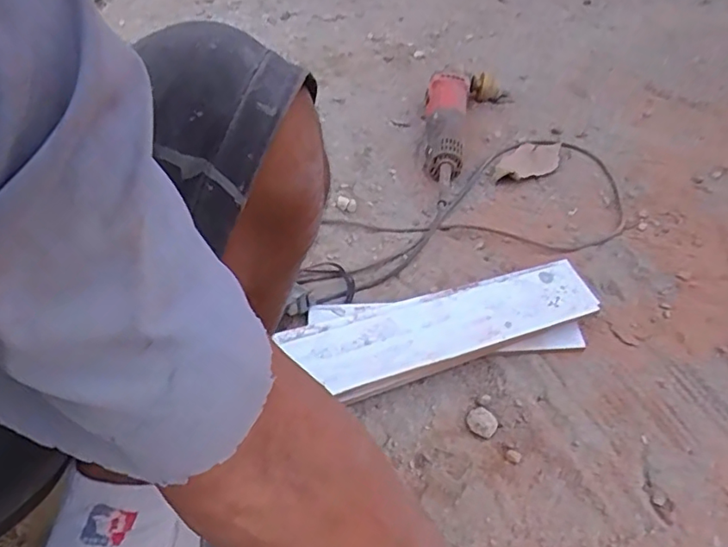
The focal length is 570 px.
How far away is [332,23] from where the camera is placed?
128.9cm

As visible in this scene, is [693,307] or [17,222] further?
[693,307]

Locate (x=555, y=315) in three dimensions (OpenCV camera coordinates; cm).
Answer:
(21.1, 4.6, 62.2)

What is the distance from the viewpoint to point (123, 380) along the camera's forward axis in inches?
7.63

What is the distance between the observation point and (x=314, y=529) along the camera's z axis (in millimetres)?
258

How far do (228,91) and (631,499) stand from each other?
1.666 feet

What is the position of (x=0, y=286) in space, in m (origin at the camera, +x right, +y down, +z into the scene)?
(-0.107, 0.004, 0.167)

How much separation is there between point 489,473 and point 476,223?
357 mm

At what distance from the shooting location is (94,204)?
0.177 meters

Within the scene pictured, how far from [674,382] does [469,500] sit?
0.276m

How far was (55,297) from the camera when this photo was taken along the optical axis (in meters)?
0.175

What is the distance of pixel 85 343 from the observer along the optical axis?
183 millimetres

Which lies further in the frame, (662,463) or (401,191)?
(401,191)

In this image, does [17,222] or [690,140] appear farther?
[690,140]

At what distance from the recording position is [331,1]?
1328 millimetres

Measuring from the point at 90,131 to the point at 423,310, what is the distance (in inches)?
19.28

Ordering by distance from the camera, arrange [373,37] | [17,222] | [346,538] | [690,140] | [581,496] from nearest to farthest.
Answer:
[17,222] → [346,538] → [581,496] → [690,140] → [373,37]

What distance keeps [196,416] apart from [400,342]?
0.405m

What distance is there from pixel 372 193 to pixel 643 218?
0.382 metres

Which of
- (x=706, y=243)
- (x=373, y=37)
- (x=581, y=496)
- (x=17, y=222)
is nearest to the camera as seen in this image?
(x=17, y=222)

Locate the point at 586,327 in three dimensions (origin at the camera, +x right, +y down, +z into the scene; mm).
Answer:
(264, 64, 671)

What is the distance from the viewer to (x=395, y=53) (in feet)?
3.833

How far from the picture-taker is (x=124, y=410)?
19.8 centimetres
